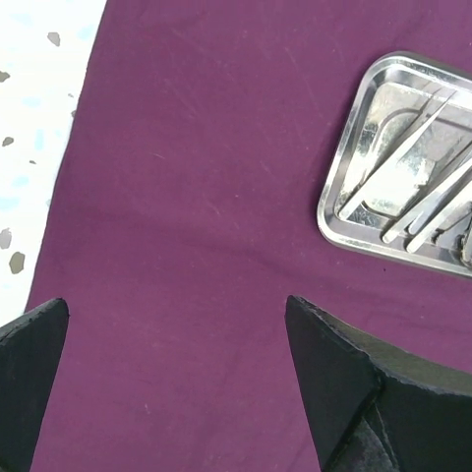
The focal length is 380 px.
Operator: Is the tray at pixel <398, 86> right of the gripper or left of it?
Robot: right
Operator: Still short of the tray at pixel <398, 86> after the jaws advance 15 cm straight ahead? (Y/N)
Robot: Y
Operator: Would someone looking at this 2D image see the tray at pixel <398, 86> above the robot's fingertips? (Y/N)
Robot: Y
